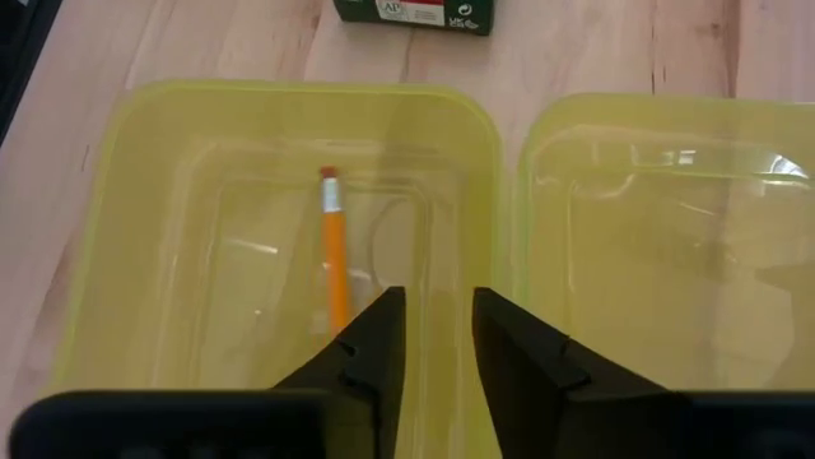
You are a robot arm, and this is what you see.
<question>Estimate how far the orange pencil located at [333, 208] sits to the left or right of the gripper tips. (Unit: centimetres) Round it.</question>
<answer>left 4 centimeters</answer>
<question>Along the viewing direction, how far away is the orange pencil located at [333, 208]? (Unit: centimetres) Round it.</question>
<answer>18 centimeters</answer>
